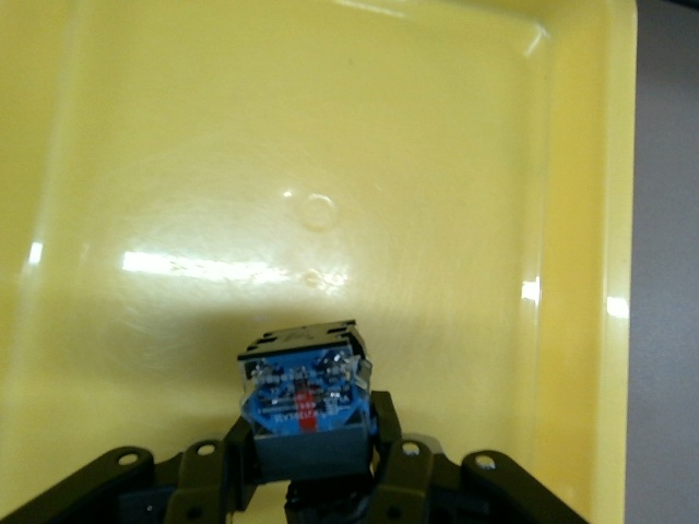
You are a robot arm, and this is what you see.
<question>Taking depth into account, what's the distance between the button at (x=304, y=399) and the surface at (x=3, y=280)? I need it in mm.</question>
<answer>around 118 millimetres</answer>
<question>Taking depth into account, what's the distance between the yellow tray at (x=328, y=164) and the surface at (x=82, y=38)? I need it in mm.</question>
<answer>around 111 millimetres</answer>
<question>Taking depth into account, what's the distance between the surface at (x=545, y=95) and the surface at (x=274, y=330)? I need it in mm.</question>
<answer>around 174 millimetres</answer>
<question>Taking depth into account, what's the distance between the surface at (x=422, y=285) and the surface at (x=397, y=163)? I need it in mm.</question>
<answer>around 57 millimetres</answer>
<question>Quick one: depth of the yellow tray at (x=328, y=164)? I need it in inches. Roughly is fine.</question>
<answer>around 7 inches</answer>
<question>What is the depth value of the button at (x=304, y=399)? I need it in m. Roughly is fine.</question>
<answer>around 0.12 metres</answer>
